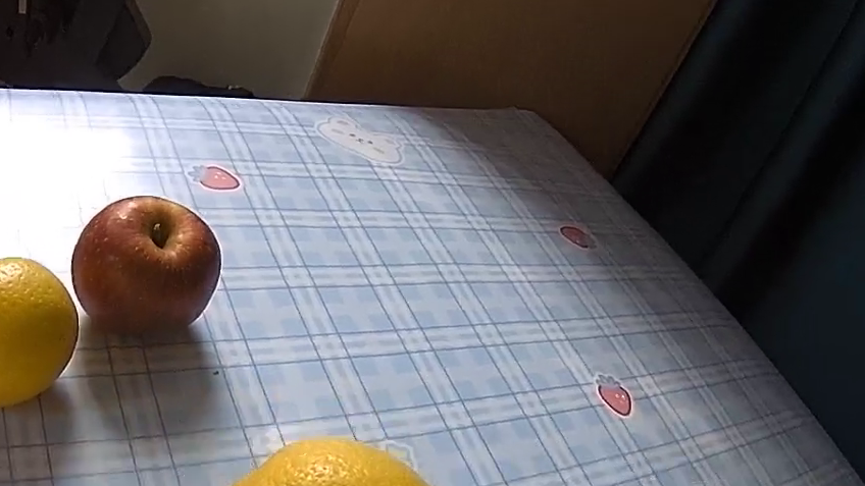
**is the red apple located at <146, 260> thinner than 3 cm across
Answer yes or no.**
No.

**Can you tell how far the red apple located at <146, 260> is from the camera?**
It's 0.31 m away.

